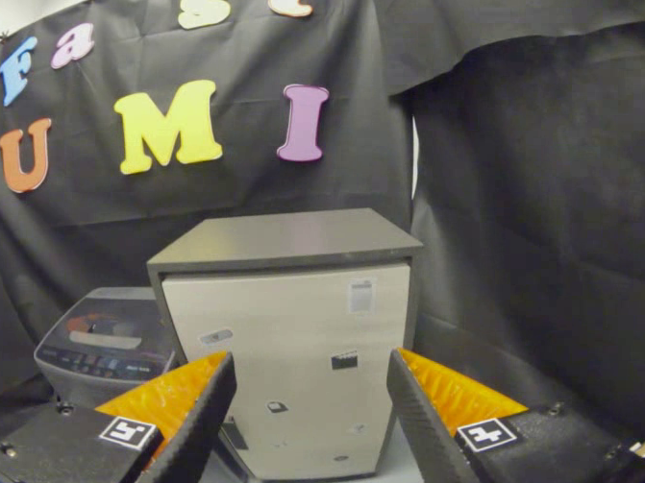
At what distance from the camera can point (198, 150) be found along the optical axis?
2.785 ft

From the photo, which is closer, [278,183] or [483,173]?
[483,173]

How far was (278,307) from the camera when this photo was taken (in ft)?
1.155

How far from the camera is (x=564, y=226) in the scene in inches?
16.38

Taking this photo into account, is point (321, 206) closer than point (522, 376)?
No

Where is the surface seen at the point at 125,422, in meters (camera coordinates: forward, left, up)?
(0.065, 0.062, -0.067)

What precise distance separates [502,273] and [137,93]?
46.61 inches

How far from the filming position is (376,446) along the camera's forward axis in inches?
18.06

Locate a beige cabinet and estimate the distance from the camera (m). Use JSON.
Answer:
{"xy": [291, 365], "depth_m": 0.377}

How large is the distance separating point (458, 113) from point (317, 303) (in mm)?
610

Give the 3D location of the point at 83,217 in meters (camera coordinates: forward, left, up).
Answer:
(0.845, 0.843, 0.091)

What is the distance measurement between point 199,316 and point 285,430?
0.918 ft

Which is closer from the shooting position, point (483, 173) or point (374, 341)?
point (374, 341)

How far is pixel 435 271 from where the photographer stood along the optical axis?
0.859 metres

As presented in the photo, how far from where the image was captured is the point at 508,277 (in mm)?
587

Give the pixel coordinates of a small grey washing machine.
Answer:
(107, 346)

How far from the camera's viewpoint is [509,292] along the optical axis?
0.586m

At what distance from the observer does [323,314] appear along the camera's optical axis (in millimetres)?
361

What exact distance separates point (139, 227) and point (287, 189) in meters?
0.512
